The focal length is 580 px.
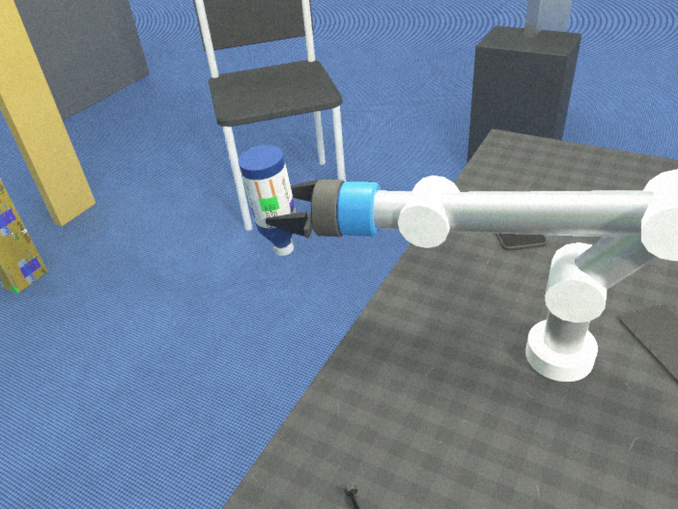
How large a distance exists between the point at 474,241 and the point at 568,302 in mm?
326

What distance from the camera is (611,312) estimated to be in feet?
2.758

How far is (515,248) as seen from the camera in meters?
0.962

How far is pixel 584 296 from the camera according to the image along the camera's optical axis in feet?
2.172

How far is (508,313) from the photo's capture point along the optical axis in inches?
33.64

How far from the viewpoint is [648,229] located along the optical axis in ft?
1.915

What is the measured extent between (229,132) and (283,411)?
95.7 centimetres

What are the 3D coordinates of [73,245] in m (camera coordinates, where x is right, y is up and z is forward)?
(-1.018, 0.033, 2.237)

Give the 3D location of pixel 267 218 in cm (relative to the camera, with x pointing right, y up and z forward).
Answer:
(-9.7, 4.8, 78.8)

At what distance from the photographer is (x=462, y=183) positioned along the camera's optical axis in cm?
113.7

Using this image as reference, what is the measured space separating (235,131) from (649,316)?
238.5cm

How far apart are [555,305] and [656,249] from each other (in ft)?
0.432

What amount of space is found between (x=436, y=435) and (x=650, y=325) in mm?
350

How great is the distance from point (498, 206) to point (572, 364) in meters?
0.227

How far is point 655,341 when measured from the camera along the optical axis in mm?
782

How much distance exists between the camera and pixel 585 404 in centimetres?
72.3

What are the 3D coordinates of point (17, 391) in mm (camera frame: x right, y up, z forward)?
(-934, -398, 1689)

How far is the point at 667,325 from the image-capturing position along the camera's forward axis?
31.63 inches

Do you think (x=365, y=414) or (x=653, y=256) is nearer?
(x=653, y=256)
